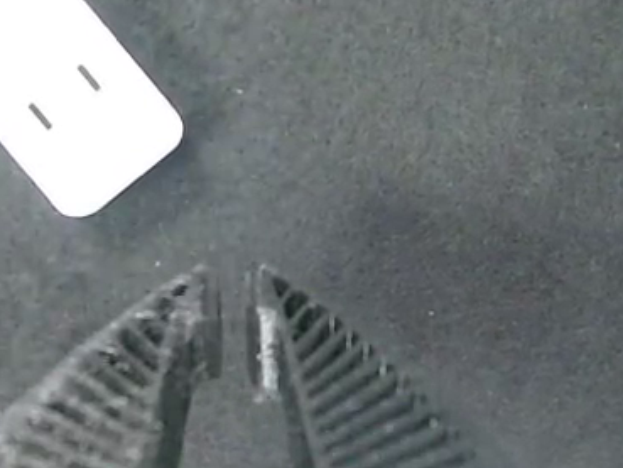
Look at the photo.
i need the depth for pixel x=340, y=144
Report lengths in centimetres. Tell me briefly.

About 17.8 cm from the camera.

what is distance of pixel x=596, y=127 to the camera
Report lengths in centimetres. Answer in a sentence.

It's about 18.8 cm away.

Could you estimate how far pixel x=451, y=264 is from the camera? Report lengths in centimetres. Tell me briefly.

Depth: 18.4 cm.

Which of pixel x=81, y=98 and pixel x=196, y=144 is the camera farther from? Answer in a sentence.

That's pixel x=196, y=144.

What distance separates pixel x=100, y=179 from the camera? Report lengths in centimetres. Tell me briefly.

Roughly 15.1 cm.

What is the depth value of pixel x=93, y=120? Report lengths in centimetres. Answer in a sentence.

That's 14.9 cm.

